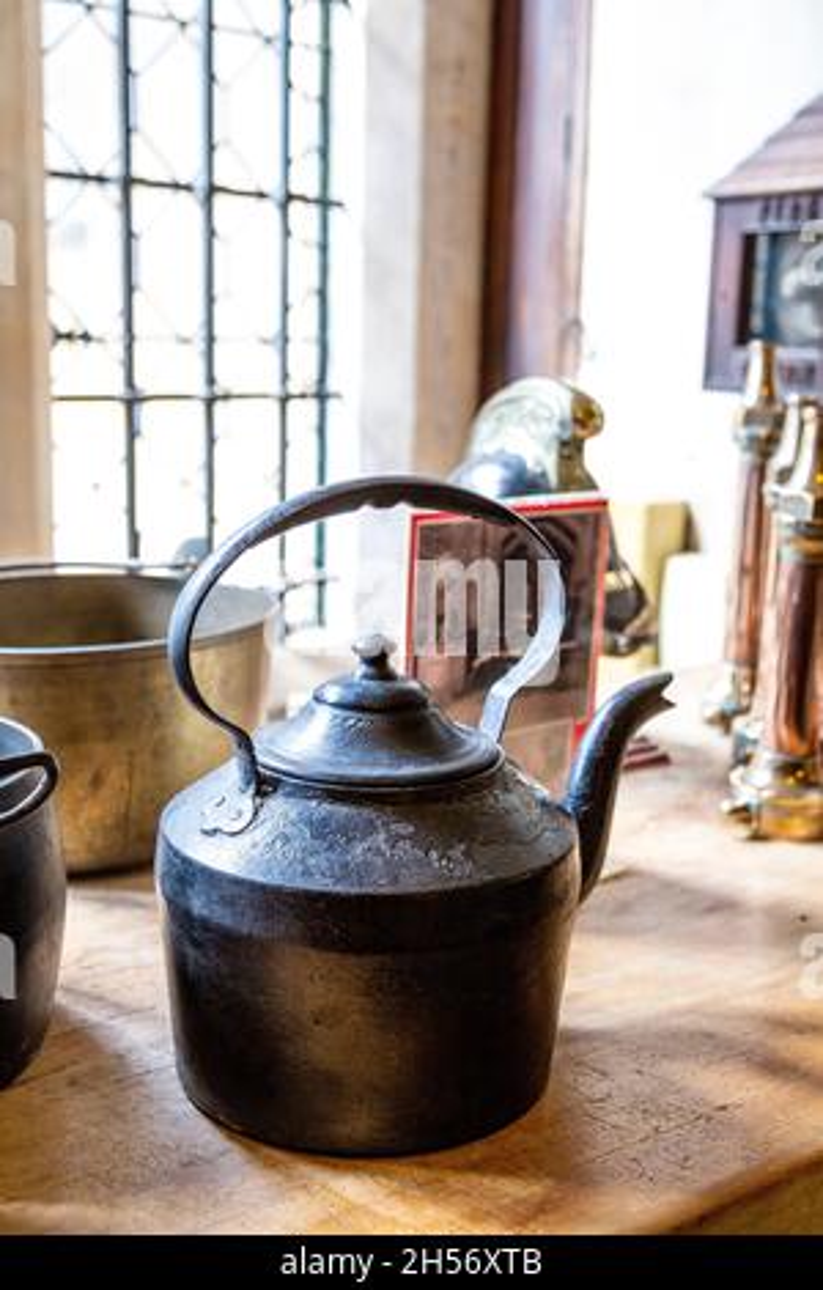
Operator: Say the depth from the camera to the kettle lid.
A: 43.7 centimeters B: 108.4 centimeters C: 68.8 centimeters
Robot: B: 108.4 centimeters
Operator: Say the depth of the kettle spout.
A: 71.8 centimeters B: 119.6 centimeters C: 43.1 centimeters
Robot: B: 119.6 centimeters
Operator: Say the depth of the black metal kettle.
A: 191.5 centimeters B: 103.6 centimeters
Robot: B: 103.6 centimeters
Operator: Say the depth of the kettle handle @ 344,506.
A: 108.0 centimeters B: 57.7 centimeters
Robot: A: 108.0 centimeters
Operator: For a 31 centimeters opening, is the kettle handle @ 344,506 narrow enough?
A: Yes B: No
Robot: A: Yes
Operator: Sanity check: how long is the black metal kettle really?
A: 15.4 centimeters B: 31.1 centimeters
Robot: B: 31.1 centimeters
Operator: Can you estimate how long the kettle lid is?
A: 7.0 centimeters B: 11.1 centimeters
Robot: B: 11.1 centimeters
